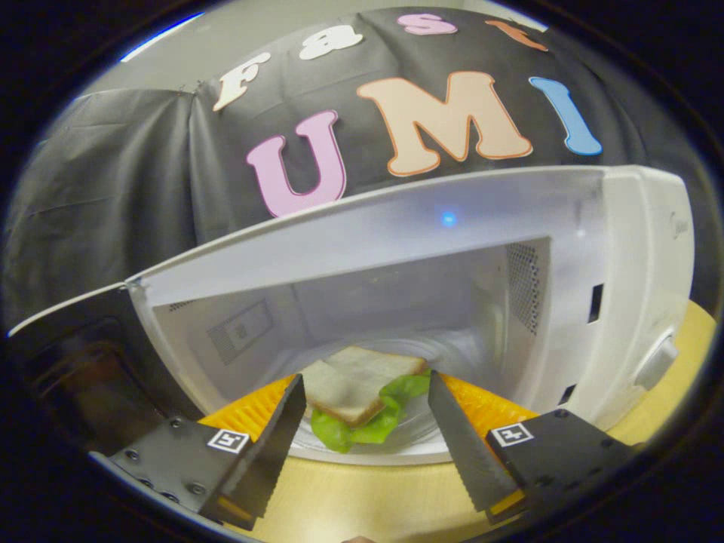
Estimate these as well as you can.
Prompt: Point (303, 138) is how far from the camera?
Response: around 0.524 metres

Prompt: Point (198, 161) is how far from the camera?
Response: around 0.646 metres

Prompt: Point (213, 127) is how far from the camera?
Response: around 0.600 metres

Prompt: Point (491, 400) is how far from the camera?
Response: around 0.096 metres

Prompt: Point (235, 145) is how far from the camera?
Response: around 0.590 metres

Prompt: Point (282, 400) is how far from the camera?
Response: around 0.108 metres

